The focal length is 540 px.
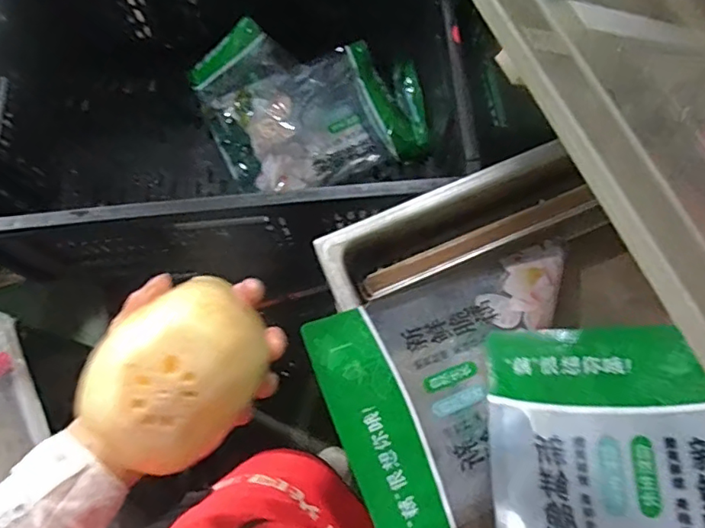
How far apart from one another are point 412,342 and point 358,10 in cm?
65.2

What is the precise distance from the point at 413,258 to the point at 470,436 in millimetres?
176

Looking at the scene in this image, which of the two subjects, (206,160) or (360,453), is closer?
(360,453)

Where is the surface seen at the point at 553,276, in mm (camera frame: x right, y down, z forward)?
(199, 12, 538)

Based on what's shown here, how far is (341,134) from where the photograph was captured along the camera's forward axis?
0.797 metres

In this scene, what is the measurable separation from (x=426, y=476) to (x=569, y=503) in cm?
11.0

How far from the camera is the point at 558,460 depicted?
42.1cm

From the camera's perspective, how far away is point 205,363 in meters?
0.219

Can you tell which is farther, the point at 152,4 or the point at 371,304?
the point at 152,4

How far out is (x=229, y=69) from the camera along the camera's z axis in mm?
805

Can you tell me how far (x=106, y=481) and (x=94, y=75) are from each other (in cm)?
65.8

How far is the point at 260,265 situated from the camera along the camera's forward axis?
76.1 cm

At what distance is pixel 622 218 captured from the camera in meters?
0.203

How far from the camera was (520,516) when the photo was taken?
388 millimetres

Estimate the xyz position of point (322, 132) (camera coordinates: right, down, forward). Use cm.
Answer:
(-4.5, -19.6, 80.7)

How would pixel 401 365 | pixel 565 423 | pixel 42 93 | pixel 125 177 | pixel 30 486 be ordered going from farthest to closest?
pixel 125 177
pixel 42 93
pixel 401 365
pixel 565 423
pixel 30 486

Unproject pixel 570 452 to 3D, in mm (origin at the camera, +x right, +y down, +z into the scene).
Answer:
(170, 147, 422)

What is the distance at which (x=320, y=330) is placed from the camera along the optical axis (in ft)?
1.562

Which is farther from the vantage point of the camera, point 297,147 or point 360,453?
point 297,147

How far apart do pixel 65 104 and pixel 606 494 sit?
833 millimetres

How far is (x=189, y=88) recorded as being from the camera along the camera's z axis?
2.816 ft

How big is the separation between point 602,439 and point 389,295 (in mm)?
213

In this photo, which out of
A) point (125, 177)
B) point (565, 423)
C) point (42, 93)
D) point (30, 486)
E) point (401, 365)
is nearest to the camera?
point (30, 486)
